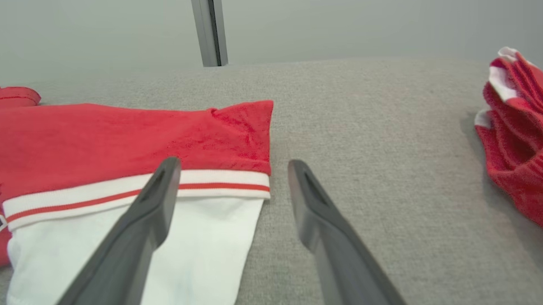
[INFO] depth difference (point (499, 5) farther than point (264, 291)): 46.3 cm
[INFO] sensor-to-point (267, 294) distance: 14.0 cm
[INFO] sensor-to-point (273, 273) distance: 14.8 cm
[INFO] nearer item, point (164, 13) vs point (433, 296): point (433, 296)
[INFO] estimated depth of point (204, 247): 15.3 cm
[INFO] dist point (433, 296) to point (273, 273): 8.0 cm
[INFO] distance point (164, 13) to point (267, 294): 63.9 cm
